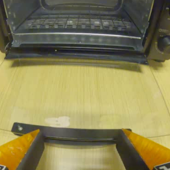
Looking at this photo, is the spot at <75, 123> or the spot at <65, 156> farther from where the picture was taken? Answer: spot at <75, 123>
How far from the camera would you say the spot at <157, 33> is (cm)? Digits only. Answer: 22.2
I want to know how far the spot at <72, 151> is from the camera. Answer in cm. Digits only. Answer: 16.1
Could you estimate how much farther the spot at <19, 68> is from the camera than the spot at <39, 167> (cm)? Digits only. Answer: 12.6
